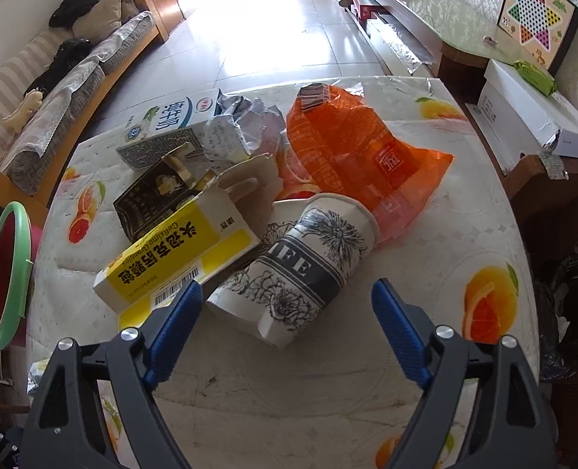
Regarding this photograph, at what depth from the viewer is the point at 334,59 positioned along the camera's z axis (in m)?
0.97

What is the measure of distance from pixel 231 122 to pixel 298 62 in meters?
1.14

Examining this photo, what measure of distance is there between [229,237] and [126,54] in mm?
1831

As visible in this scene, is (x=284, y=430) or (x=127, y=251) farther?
(x=127, y=251)

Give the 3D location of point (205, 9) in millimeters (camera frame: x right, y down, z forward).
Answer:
(-943, -2498, 1831)

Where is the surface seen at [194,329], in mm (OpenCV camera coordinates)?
(-64, 66, 154)

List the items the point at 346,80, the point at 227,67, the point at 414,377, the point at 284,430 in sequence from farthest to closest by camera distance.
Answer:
1. the point at 227,67
2. the point at 346,80
3. the point at 284,430
4. the point at 414,377

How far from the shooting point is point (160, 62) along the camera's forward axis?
1.30m

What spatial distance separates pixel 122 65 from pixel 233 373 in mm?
1837

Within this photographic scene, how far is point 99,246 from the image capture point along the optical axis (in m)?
0.19

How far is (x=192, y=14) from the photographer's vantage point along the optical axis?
1831mm

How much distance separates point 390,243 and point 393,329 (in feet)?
0.26

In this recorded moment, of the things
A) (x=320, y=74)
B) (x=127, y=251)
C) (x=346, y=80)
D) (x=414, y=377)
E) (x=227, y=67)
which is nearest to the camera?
(x=414, y=377)

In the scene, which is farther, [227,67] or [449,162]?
[227,67]

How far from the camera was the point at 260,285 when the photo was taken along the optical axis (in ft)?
0.37

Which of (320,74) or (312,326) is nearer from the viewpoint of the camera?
(312,326)

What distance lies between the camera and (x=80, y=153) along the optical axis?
26.7 cm

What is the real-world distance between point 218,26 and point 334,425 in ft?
7.46

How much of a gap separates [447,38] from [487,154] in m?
0.43

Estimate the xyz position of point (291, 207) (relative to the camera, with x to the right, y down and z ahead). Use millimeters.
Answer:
(1, -16, 148)

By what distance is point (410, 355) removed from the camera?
0.235 ft

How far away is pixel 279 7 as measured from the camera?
144.5 cm

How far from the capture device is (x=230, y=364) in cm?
14.2
